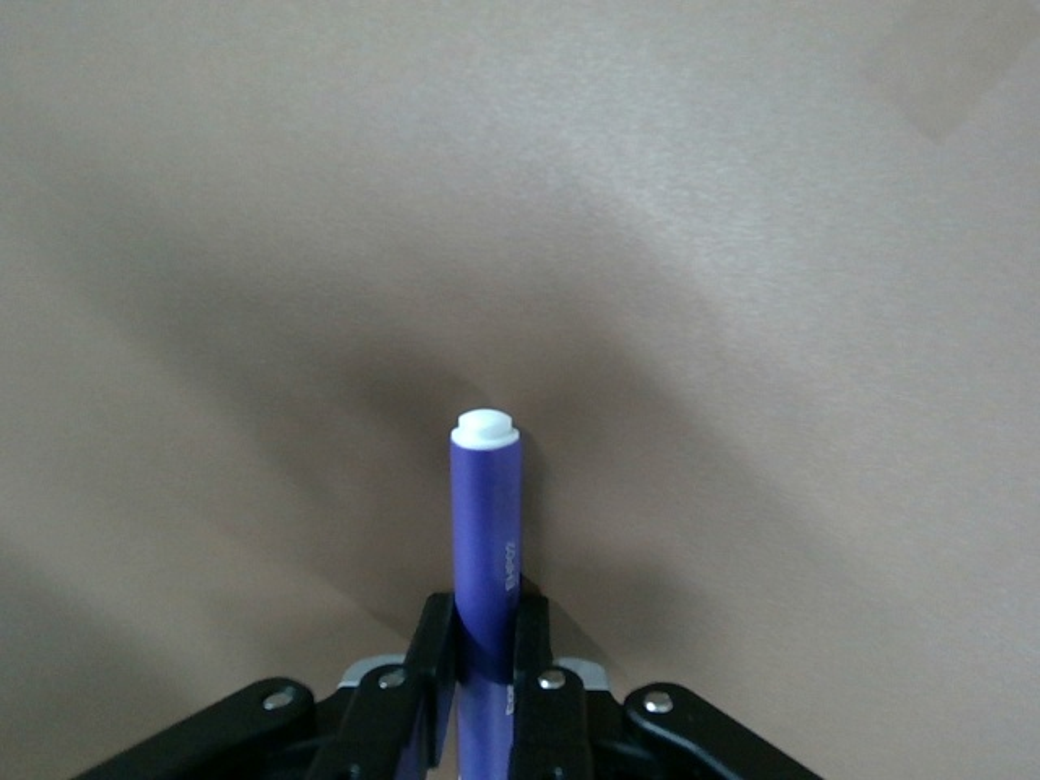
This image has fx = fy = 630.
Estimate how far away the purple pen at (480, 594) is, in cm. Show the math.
Real span ≈ 1.4 cm
Edge pixels: (455, 594), (519, 594)
Span in pixels = 519 - 455 = 64 px
Depth = focal length · real span / span in pixels = 630 · 1.4 / 64 = 13.8 cm
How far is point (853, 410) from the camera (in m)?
0.136
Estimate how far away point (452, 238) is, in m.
0.133
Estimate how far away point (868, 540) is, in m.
0.143
